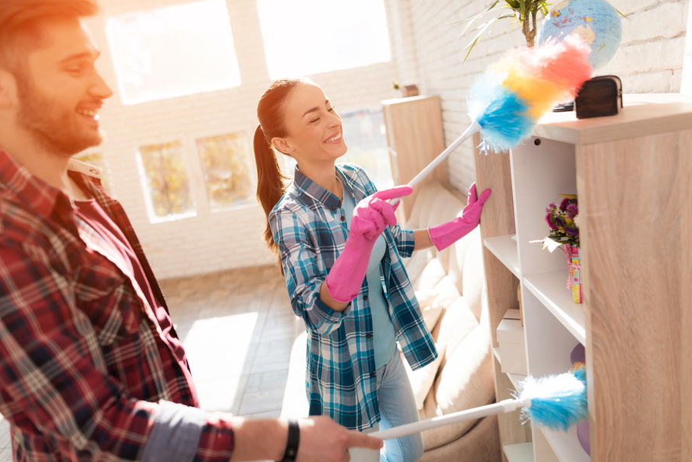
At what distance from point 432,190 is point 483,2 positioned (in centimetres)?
182

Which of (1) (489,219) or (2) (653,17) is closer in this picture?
(2) (653,17)

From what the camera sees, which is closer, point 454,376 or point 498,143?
point 498,143

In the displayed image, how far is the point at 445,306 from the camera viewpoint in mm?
2702

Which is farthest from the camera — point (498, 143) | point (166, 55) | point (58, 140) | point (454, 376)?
point (166, 55)

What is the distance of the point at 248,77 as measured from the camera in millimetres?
5649

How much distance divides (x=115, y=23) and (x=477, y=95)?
558 cm

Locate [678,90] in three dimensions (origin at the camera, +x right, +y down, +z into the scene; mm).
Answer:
(795, -336, 1230)

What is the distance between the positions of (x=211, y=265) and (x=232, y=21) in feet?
9.18

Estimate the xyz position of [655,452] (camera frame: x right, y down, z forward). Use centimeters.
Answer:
(63, 45, 105)

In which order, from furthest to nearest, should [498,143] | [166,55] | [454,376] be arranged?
1. [166,55]
2. [454,376]
3. [498,143]

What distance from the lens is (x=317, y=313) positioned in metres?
1.36

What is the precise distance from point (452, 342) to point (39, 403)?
1.79m

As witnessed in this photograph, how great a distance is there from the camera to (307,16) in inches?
221

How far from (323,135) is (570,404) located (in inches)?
39.8

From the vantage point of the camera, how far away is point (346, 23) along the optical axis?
5.66m

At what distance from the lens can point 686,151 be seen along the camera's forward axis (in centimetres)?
92

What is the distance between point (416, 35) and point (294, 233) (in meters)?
4.16

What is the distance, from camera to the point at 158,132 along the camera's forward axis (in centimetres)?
580

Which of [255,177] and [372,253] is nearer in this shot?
[372,253]

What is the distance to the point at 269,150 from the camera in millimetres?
1818

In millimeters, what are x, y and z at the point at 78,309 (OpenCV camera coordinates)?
(-467, 137, 887)

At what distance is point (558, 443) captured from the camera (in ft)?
4.28
